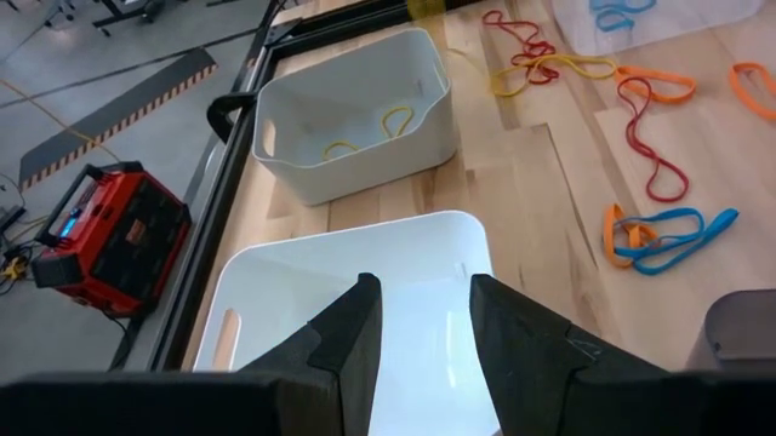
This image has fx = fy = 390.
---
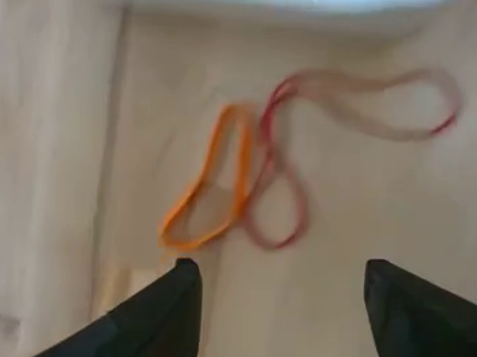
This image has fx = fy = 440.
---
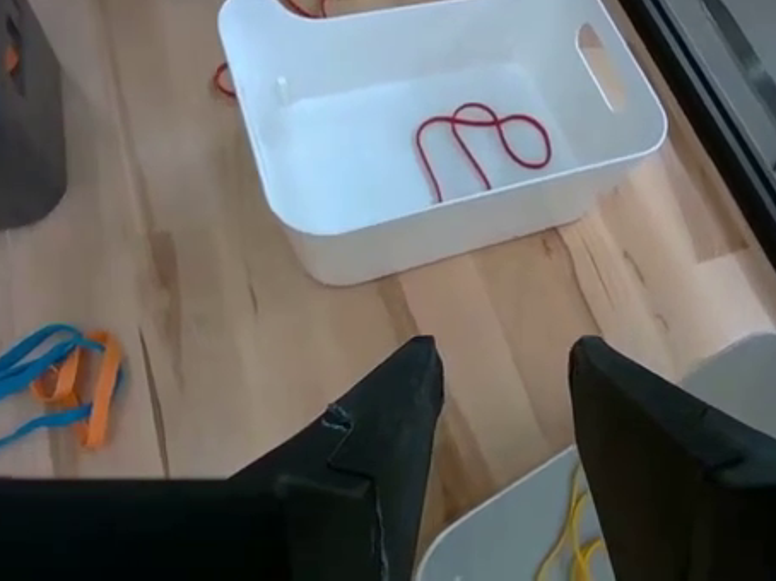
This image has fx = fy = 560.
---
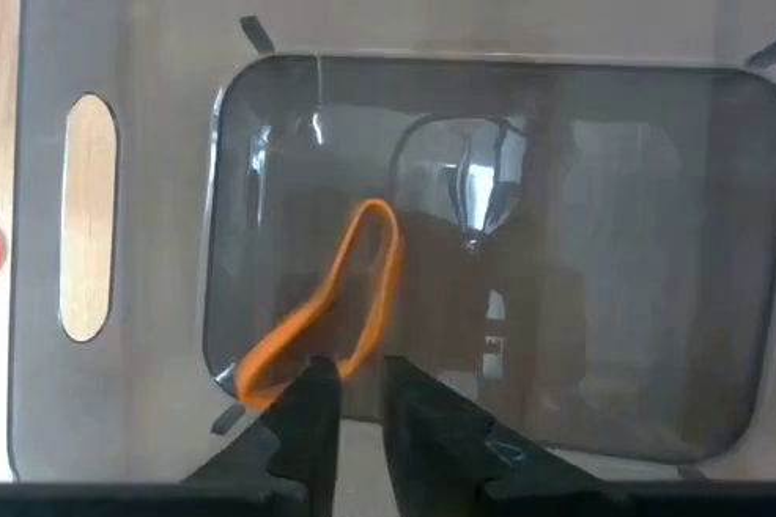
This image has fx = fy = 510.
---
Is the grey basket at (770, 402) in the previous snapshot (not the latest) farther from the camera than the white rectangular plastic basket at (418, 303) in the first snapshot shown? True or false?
false

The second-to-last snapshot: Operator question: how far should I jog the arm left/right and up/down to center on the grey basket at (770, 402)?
13.6 centimeters to the right and 9.6 centimeters down

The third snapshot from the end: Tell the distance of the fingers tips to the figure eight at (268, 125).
~11.0 centimeters

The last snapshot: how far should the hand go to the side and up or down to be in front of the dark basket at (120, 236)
8.0 centimeters to the left and 1.0 centimeters up

